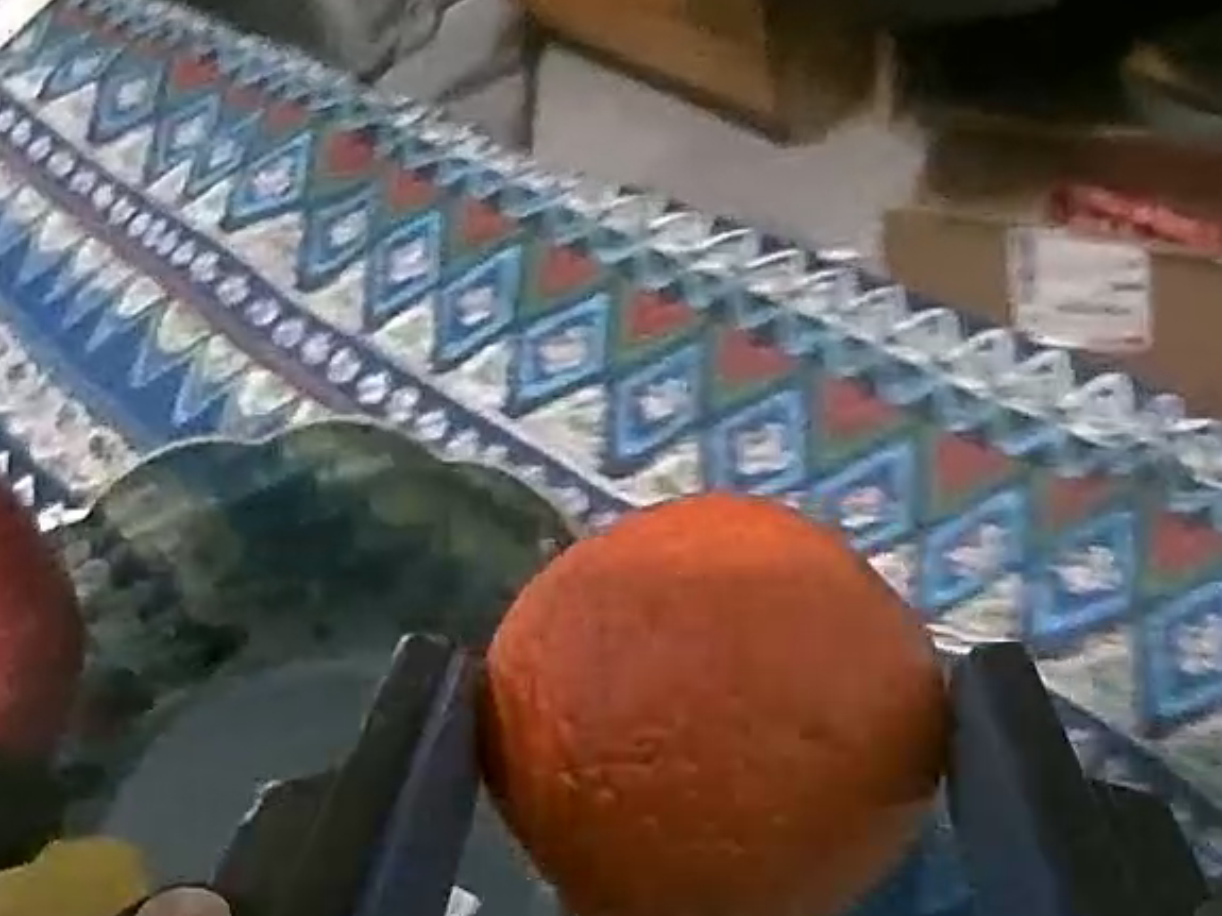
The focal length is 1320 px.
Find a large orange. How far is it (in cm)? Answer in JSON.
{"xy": [713, 706], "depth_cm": 11.0}
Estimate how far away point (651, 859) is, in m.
0.110
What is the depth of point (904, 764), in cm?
11.4
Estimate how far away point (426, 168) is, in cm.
45.1
